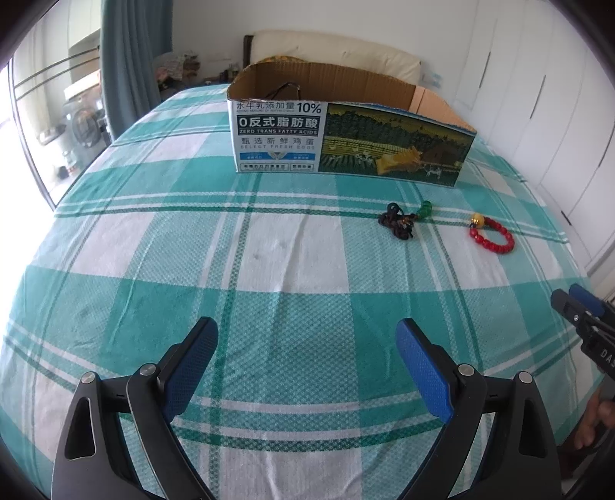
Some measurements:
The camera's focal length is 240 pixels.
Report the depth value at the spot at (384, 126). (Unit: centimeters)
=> 19.6cm
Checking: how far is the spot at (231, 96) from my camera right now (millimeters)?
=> 196mm
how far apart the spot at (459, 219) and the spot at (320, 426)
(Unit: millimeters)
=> 237mm
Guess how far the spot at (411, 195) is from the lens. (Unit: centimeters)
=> 23.5cm
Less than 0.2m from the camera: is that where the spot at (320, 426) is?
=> yes
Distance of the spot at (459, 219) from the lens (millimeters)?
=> 219mm
